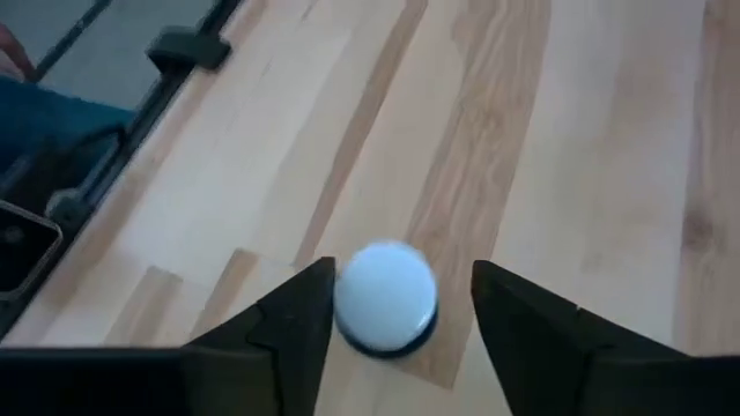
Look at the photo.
- closest to lens, point <192, 229> or point <59, 41>: Point <192, 229>.
- point <213, 140>/point <680, 150> farther from lens: Point <213, 140>.
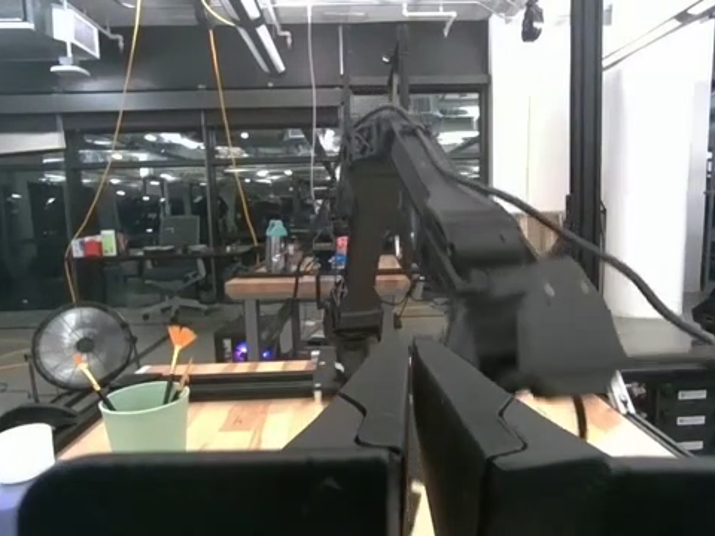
- closest to lens, point <262, 207> or point <662, 380>: Point <662, 380>.
- point <583, 192>/point <33, 180> farther from lens: Point <33, 180>.
